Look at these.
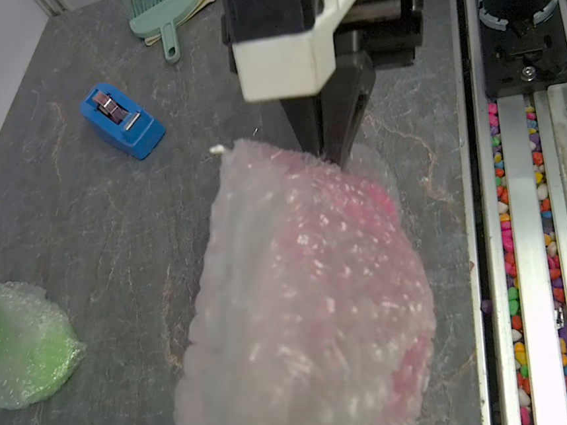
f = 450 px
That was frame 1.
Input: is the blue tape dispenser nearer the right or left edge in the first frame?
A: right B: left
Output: B
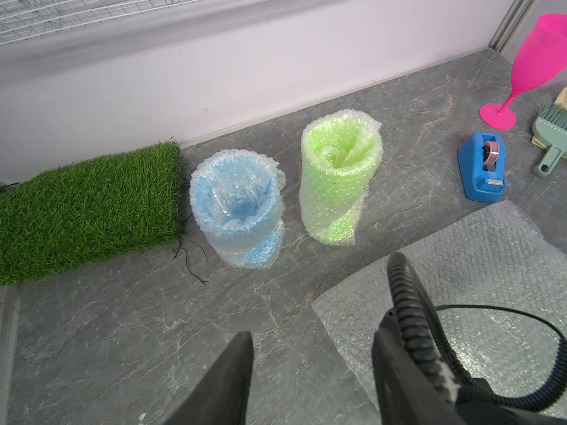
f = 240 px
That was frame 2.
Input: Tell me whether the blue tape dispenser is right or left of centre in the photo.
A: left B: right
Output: B
